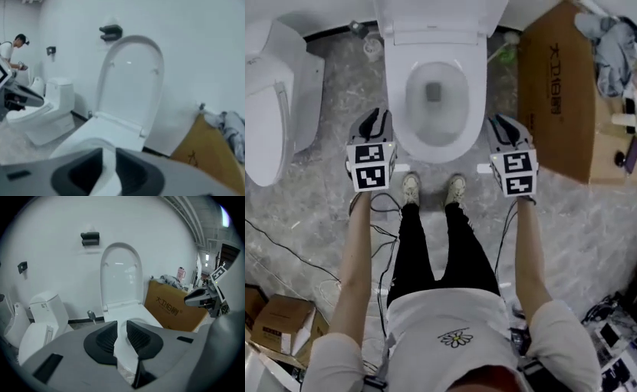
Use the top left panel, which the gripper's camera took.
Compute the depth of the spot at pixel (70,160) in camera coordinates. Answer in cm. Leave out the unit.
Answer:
5.6
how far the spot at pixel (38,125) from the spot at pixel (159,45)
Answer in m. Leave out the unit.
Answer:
1.230
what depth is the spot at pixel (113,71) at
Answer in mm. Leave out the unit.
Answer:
519
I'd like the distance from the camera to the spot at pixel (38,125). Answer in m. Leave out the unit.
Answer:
0.534
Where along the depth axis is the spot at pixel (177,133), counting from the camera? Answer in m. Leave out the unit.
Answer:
0.648
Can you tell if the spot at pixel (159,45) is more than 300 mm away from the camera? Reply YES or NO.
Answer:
YES
